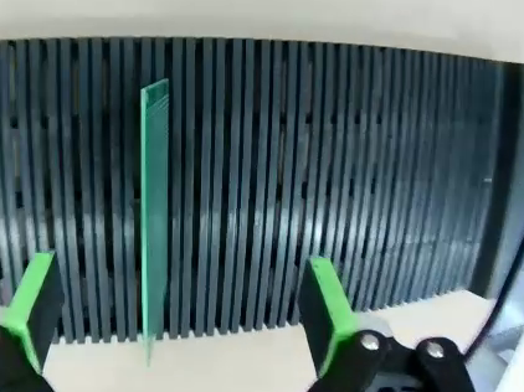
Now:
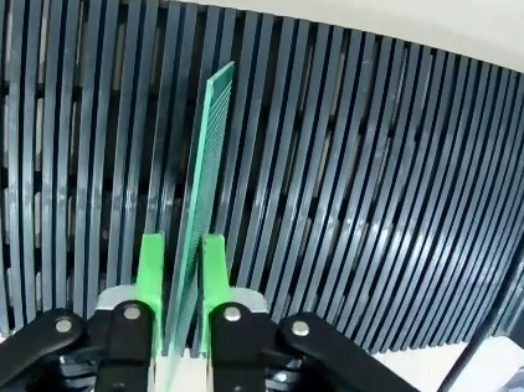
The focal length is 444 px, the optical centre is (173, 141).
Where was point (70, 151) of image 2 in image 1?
[44, 171]
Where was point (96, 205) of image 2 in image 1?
[70, 213]
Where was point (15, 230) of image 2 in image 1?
[4, 244]
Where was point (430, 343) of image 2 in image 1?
[391, 303]
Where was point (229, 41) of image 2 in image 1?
[161, 63]
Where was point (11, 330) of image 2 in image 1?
hidden
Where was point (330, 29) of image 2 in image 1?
[243, 42]
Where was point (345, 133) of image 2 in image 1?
[269, 124]
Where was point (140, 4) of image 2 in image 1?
[87, 42]
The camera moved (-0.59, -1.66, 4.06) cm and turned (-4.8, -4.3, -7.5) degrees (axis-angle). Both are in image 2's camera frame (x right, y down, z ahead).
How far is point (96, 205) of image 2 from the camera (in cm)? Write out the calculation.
Same point in image 1: (70, 213)
Lens distortion: small
With the camera's turn undone = (70, 213) rotated by (4.8, 4.3, 7.5) degrees = (99, 163)
Shift in y = 163 - 205 = -42 px
Pixels from centre = 163 - 141 = 22 px
Depth = (focal length * move down - pixels from centre * move ahead) / shift = (444 * (-1.66) - 22 * 4.06) / (-42) = (-737.04 - 89.32) / (-42) = -826.36 / (-42) = 19.7 cm
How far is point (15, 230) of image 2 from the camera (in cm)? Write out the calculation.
Same point in image 1: (4, 244)
Lens distortion: too large to triangulate
Depth by eye ≈ 19.6 cm
